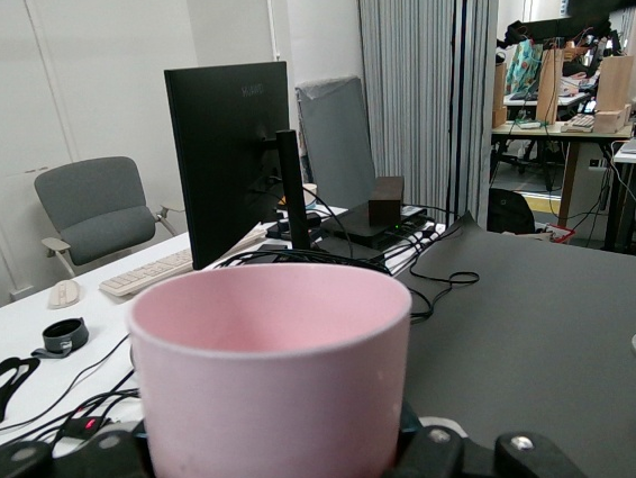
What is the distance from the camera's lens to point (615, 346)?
67.5 centimetres

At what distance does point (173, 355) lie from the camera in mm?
83

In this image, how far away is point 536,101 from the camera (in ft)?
8.151

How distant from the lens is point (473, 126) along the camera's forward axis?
7.125 feet

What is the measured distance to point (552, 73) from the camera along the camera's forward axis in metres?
2.352

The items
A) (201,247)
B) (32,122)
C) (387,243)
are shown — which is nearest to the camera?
(201,247)

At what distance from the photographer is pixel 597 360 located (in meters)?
0.651

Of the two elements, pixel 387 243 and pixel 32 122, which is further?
pixel 32 122

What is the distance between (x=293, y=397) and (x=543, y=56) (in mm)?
2795

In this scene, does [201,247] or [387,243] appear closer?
[201,247]

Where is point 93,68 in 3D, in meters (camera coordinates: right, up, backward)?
(-1.063, 0.810, -2.056)

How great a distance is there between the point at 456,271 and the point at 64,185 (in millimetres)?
1720

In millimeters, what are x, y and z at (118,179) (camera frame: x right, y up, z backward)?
(-948, 283, -2060)

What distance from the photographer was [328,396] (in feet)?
0.282

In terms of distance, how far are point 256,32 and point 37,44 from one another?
0.963 m

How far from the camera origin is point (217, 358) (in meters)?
0.081

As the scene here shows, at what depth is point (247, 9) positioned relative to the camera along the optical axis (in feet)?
6.978

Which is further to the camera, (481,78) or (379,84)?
(379,84)

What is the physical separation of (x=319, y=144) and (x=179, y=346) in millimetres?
2244

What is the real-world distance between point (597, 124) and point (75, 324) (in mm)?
2397

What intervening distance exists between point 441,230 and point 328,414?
44.50 inches

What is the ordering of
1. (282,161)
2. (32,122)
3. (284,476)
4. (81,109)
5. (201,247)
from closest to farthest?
(284,476), (201,247), (282,161), (32,122), (81,109)

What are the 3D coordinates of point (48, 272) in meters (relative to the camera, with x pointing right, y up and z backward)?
(-1.270, -0.159, -2.031)
